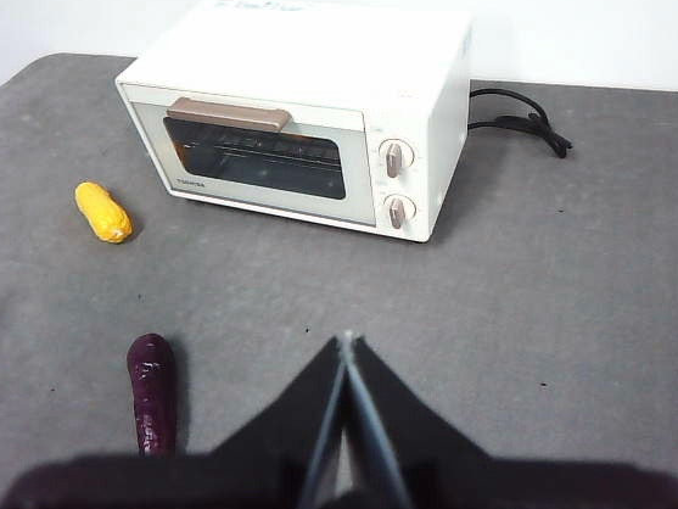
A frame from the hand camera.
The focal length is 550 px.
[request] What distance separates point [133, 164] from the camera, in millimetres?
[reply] 833 millimetres
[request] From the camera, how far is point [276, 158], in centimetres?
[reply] 62 centimetres
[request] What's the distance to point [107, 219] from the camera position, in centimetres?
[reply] 71 centimetres
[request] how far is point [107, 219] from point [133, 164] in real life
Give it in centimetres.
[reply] 16 centimetres
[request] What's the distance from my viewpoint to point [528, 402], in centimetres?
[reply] 52 centimetres
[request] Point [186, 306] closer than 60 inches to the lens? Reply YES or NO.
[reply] YES
